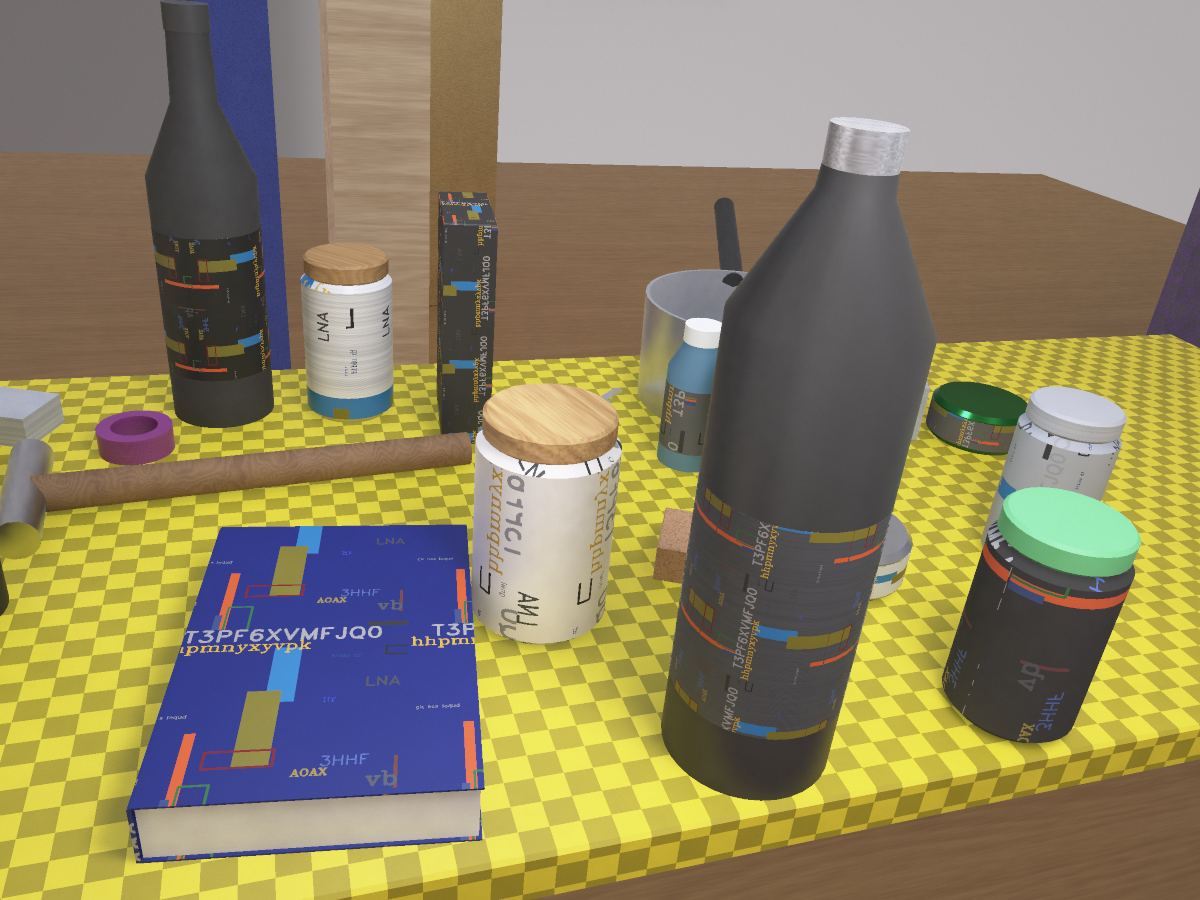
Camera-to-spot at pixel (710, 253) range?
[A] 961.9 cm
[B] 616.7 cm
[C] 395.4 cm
C
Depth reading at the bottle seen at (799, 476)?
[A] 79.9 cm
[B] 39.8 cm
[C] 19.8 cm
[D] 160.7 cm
B
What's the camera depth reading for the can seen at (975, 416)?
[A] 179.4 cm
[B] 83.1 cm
B
